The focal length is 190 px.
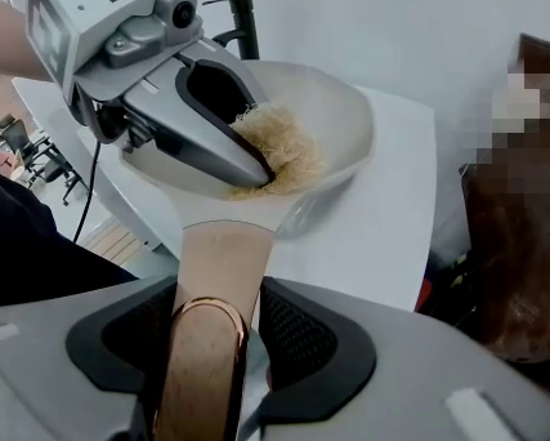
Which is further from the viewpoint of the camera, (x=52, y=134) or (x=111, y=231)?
(x=111, y=231)

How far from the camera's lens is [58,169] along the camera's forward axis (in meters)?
1.162

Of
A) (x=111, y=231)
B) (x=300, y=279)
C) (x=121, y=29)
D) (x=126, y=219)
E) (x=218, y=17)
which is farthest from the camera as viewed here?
(x=111, y=231)

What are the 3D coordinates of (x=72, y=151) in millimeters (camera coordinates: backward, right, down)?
(-339, -573, -179)

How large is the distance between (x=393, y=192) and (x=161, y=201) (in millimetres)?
253

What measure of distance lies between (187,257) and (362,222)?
0.524ft

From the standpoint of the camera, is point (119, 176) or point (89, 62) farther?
point (119, 176)

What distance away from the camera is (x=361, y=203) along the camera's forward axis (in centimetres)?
19.9

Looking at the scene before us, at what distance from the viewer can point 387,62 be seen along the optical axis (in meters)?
0.275

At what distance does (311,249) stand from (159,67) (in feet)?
0.580

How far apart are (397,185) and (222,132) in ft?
0.654

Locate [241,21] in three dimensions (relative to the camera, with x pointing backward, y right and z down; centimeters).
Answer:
(-23.4, -3.6, -34.9)

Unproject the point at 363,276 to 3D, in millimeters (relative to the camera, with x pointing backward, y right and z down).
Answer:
(-164, 74, 47)

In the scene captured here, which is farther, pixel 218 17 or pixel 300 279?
pixel 218 17

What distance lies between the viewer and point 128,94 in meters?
0.064

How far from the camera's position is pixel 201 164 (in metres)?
0.105

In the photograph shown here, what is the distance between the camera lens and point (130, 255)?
1.032 m

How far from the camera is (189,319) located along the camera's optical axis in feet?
0.278

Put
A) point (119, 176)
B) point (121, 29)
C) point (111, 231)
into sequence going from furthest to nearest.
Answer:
1. point (111, 231)
2. point (119, 176)
3. point (121, 29)

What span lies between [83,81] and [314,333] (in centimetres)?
15.4

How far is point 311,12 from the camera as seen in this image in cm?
25.3

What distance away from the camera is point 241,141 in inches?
4.09

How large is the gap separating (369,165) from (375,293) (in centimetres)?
14.0
